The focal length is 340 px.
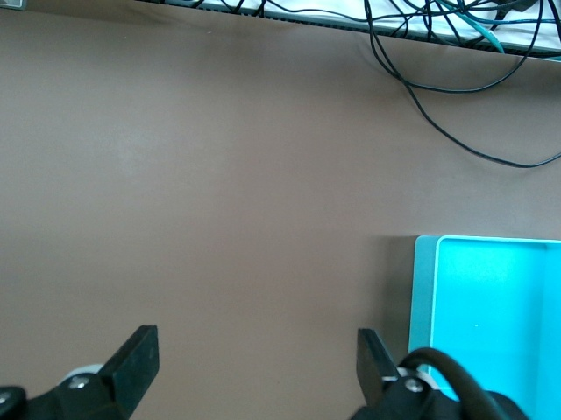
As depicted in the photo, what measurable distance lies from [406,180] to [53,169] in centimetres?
59.2

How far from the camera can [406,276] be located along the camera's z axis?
0.57 metres

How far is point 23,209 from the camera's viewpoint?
1.856ft

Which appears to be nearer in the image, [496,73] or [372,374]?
[372,374]

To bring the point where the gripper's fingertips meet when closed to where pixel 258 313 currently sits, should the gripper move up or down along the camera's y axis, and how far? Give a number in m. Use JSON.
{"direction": "down", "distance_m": 0.112}

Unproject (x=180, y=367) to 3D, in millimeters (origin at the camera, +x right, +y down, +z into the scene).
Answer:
(-173, 263, 569)

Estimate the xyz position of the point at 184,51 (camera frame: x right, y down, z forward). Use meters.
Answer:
(-0.163, -0.267, 0.561)

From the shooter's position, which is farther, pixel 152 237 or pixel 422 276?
pixel 152 237

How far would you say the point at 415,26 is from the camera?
55.5 centimetres

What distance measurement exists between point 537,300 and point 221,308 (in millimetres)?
531

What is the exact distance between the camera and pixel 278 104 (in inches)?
22.12

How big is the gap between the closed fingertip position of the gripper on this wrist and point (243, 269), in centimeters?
40.8

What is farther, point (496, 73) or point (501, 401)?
point (496, 73)

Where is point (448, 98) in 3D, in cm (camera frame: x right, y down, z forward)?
(27.6, -18.9, 56.1)

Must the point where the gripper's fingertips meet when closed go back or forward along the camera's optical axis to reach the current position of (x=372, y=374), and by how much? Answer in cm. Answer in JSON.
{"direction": "back", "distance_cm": 4.2}

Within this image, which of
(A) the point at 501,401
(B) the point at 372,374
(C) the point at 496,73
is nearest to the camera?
(A) the point at 501,401

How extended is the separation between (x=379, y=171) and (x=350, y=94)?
0.14 metres

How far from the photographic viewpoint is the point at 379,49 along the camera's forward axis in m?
0.56

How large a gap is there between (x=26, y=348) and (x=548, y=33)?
1.02 m

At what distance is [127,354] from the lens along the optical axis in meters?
0.12

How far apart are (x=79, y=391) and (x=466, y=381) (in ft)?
0.37

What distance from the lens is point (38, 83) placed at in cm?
56.2

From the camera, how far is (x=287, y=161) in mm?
563

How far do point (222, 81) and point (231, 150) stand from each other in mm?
116

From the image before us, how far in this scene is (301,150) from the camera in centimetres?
56.3

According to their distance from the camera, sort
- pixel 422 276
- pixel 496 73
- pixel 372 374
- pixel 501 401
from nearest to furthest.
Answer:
1. pixel 501 401
2. pixel 372 374
3. pixel 422 276
4. pixel 496 73

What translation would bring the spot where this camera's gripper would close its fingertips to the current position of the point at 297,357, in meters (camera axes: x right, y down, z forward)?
(0.036, 0.186, 0.405)
